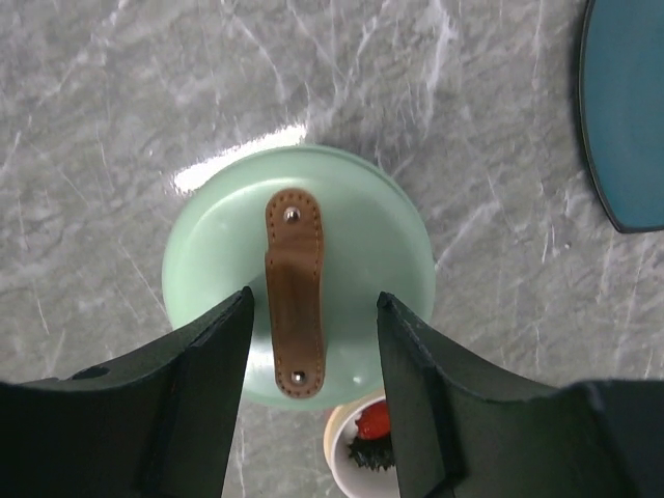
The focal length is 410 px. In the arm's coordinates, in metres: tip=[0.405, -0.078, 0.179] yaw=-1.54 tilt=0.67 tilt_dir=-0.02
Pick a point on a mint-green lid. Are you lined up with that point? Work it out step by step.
Mint-green lid: at (377, 239)
Going straight down, the gripper lands at: (314, 299)
Error right in the picture ≈ 0.024 m
Error up in the picture ≈ 0.021 m
Picture right, in the arm's axes = (cos(yaw), sin(yaw)) = (cos(-1.54), sin(-1.54)) = (0.031, -1.000)
Picture up, in the arm's axes = (-sin(yaw), cos(yaw)) = (1.000, 0.031)
Move = error right * picture right + error up * picture up = 0.024 * (0.031, -1.000) + 0.021 * (1.000, 0.031) = (0.022, -0.023) m
Target = tip + move = (0.405, -0.078) + (0.022, -0.023) = (0.427, -0.101) m
Length of the move = sqrt(0.022^2 + (-0.023)^2) = 0.032 m
Lined up (within 0.02 m)? 0.032 >= 0.02, so no
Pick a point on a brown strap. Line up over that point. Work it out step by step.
Brown strap: at (294, 256)
Going straight down, the gripper lands at: (314, 299)
Error right in the picture ≈ -0.006 m
Error up in the picture ≈ 0.017 m
Picture right, in the arm's axes = (cos(yaw), sin(yaw)) = (cos(-1.54), sin(-1.54)) = (0.031, -1.000)
Picture up, in the arm's axes = (-sin(yaw), cos(yaw)) = (1.000, 0.031)
Move = error right * picture right + error up * picture up = -0.006 * (0.031, -1.000) + 0.017 * (1.000, 0.031) = (0.017, 0.007) m
Target = tip + move = (0.405, -0.078) + (0.017, 0.007) = (0.422, -0.071) m
Length of the move = sqrt(0.017^2 + 0.007^2) = 0.018 m
Lined up before the move (within 0.02 m)? 0.018 < 0.02, so yes
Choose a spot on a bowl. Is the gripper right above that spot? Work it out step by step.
Bowl: at (358, 482)
Going straight down, the gripper lands at: (314, 299)
Error right in the picture ≈ 0.034 m
Error up in the picture ≈ -0.199 m
Picture right, in the arm's axes = (cos(yaw), sin(yaw)) = (cos(-1.54), sin(-1.54)) = (0.031, -1.000)
Picture up, in the arm's axes = (-sin(yaw), cos(yaw)) = (1.000, 0.031)
Move = error right * picture right + error up * picture up = 0.034 * (0.031, -1.000) + (-0.199) * (1.000, 0.031) = (-0.198, -0.040) m
Target = tip + move = (0.405, -0.078) + (-0.198, -0.040) = (0.207, -0.118) m
Length of the move = sqrt((-0.198)^2 + (-0.040)^2) = 0.202 m
Lined up (within 0.02 m)? 0.202 >= 0.02, so no
